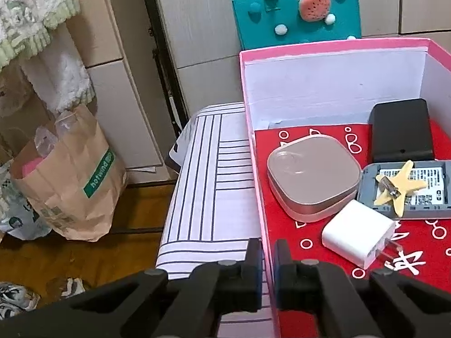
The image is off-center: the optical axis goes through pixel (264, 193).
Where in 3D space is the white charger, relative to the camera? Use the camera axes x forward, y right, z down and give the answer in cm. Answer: 23.9, 6.6, 4.9
